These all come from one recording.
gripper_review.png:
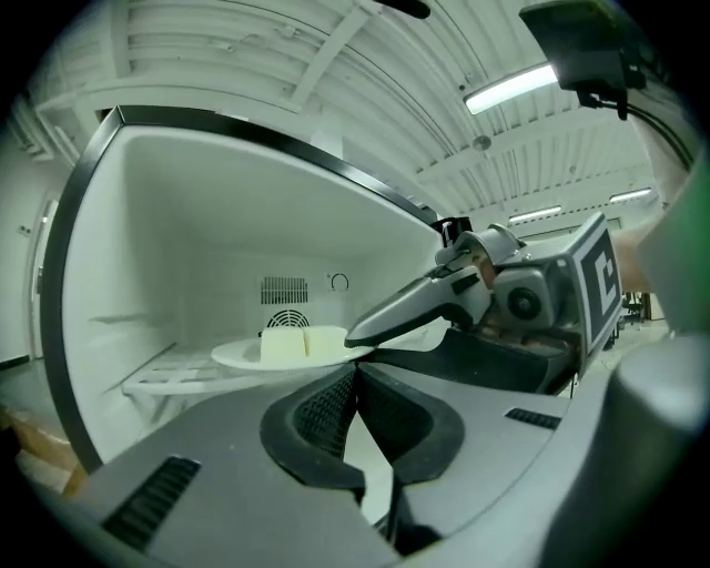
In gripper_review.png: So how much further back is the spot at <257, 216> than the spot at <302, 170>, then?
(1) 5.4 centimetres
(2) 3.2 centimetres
(1) 5.4 centimetres
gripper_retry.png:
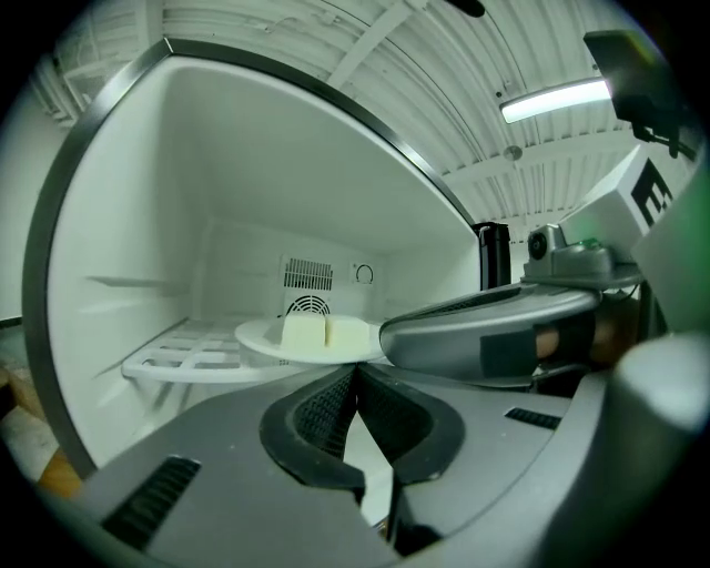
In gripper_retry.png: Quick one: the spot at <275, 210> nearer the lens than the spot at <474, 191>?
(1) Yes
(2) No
(1) Yes
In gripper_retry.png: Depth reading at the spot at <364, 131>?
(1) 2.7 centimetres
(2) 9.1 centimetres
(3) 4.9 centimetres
(2) 9.1 centimetres
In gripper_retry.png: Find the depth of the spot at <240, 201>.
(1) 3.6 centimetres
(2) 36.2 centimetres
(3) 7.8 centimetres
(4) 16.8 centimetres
(4) 16.8 centimetres
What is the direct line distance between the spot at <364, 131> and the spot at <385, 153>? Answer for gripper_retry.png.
2.4 centimetres.
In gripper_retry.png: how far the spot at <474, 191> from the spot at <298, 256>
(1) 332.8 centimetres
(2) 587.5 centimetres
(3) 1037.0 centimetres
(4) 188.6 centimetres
(1) 332.8 centimetres
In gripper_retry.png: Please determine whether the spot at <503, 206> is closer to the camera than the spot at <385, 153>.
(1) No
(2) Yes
(1) No
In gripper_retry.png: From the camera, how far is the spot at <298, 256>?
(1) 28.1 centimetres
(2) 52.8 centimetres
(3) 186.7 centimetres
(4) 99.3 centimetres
(1) 28.1 centimetres
